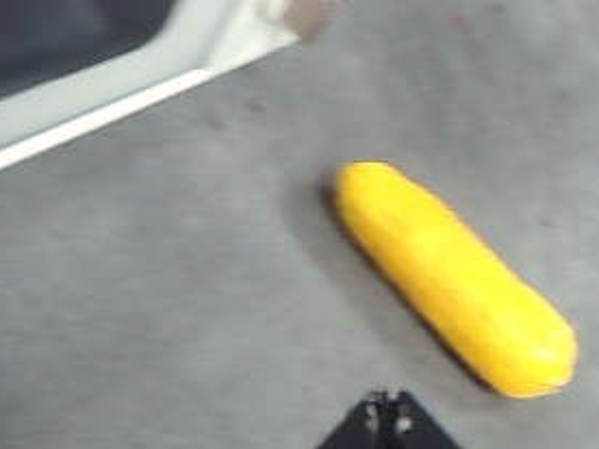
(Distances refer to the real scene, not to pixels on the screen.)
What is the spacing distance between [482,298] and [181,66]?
160 millimetres

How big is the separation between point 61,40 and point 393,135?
0.209 metres

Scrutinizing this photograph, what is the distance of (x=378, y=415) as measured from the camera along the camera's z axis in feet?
0.397

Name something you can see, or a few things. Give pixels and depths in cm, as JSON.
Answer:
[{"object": "corn", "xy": [456, 274], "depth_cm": 42.5}]

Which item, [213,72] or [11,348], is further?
[213,72]

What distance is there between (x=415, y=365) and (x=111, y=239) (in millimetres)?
142

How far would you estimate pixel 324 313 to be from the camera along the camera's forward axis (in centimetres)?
43.0

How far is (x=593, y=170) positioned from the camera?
546mm

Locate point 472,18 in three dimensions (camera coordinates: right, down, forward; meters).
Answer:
(0.100, -0.120, 0.568)

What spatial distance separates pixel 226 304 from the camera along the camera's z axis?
1.359 ft

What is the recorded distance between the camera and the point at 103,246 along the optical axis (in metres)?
0.406

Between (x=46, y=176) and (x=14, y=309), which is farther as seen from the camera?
(x=46, y=176)

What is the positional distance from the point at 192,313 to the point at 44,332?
0.190 ft

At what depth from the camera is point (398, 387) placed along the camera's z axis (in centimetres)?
42.6

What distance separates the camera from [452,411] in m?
0.431

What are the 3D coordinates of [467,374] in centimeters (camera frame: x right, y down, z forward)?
(7.6, 6.8, 44.3)

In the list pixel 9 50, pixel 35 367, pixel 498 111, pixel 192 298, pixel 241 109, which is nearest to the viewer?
pixel 9 50

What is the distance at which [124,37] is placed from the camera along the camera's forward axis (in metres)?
0.357
